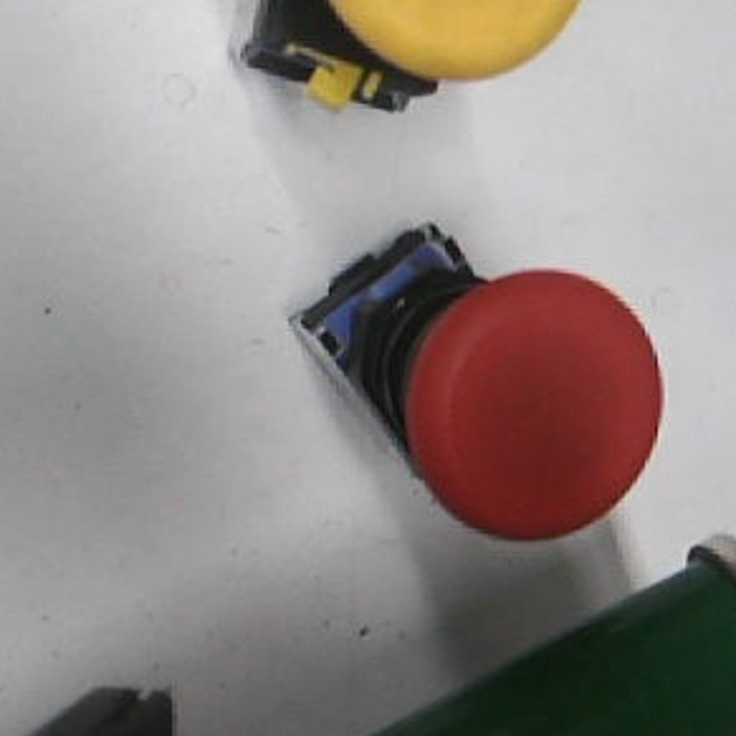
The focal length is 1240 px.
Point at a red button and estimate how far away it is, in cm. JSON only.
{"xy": [534, 385], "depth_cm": 17.1}
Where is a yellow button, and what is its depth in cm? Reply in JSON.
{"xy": [453, 6], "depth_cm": 15.6}
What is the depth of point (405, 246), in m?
0.222
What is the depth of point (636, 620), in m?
0.202
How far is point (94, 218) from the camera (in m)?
0.214
